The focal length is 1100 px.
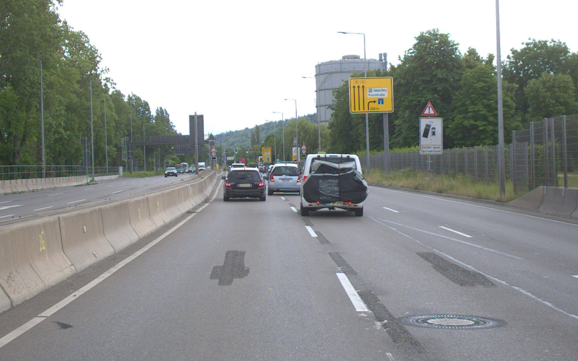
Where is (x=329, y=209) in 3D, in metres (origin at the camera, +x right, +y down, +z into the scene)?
(1.15, 0.82, 31.53)

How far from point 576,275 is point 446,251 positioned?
461 cm

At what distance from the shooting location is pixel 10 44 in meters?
74.8

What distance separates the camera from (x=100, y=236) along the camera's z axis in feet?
57.0

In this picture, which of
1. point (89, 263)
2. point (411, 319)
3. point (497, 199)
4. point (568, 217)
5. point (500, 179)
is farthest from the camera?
point (500, 179)

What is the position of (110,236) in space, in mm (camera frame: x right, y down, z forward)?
(-2978, 933, 18272)

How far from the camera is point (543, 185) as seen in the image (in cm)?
3613

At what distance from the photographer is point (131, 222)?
68.8 ft

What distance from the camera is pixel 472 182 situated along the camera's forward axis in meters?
52.1

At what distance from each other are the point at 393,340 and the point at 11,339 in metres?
3.34

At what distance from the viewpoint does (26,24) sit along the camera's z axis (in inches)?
2936

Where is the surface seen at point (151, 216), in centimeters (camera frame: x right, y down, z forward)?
(-304, 79, 2424)

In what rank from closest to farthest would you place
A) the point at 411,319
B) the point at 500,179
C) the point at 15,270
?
the point at 411,319, the point at 15,270, the point at 500,179

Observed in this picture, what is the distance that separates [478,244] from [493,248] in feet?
2.73

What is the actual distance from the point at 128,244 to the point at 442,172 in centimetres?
4618

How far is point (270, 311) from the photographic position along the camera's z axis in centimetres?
1156

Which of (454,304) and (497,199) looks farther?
(497,199)

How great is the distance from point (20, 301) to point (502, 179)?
37.6 metres

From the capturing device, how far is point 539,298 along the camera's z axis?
42.7 ft

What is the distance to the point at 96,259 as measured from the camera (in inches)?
636

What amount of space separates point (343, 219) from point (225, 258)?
12945mm

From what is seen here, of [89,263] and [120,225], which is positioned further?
[120,225]

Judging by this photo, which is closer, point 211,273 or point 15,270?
point 15,270
